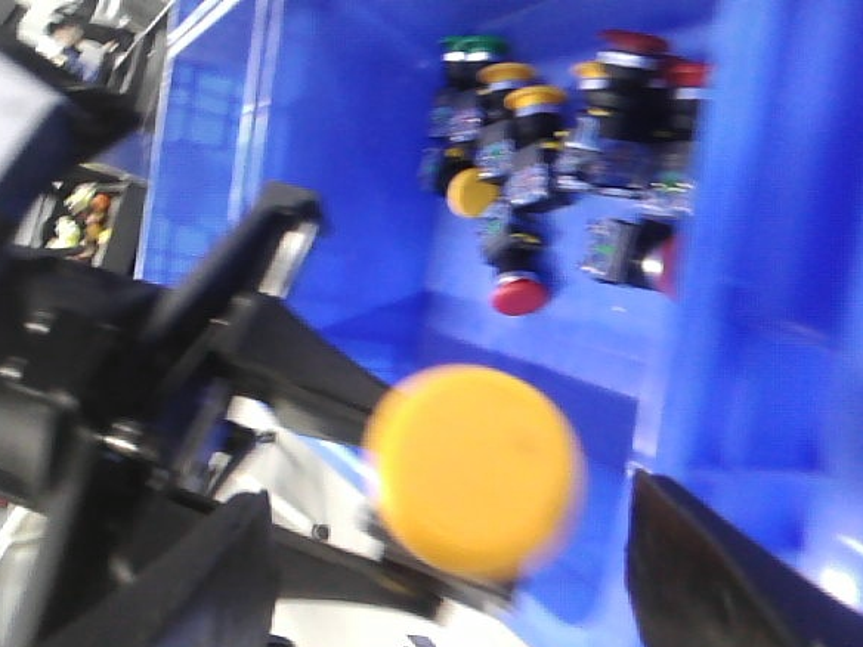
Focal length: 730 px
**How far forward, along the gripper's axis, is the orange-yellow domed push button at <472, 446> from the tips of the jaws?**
1.1 inches

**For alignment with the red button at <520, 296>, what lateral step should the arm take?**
right: 2.0 inches

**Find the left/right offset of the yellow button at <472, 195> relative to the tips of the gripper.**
right: 0.8 inches

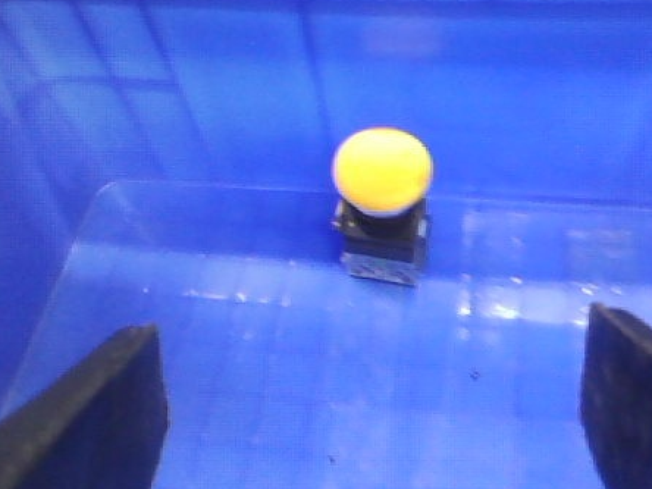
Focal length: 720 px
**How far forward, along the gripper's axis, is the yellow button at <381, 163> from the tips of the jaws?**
6.7 inches

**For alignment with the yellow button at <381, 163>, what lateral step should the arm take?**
right: 0.2 inches

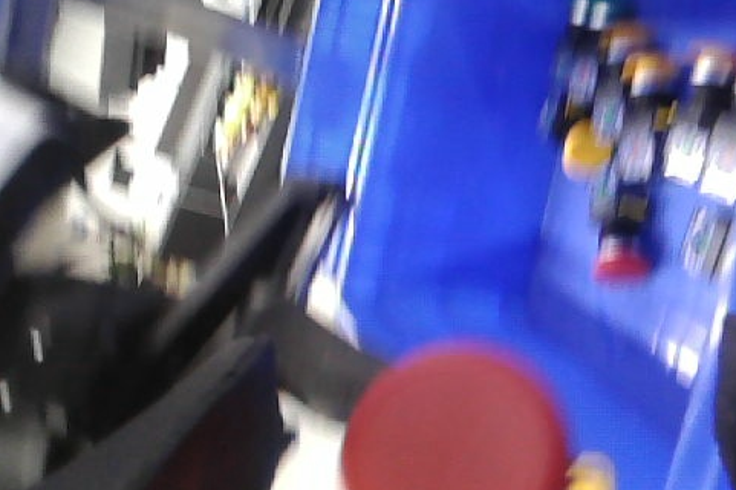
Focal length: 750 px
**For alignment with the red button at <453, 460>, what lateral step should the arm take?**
left: 0.3 inches

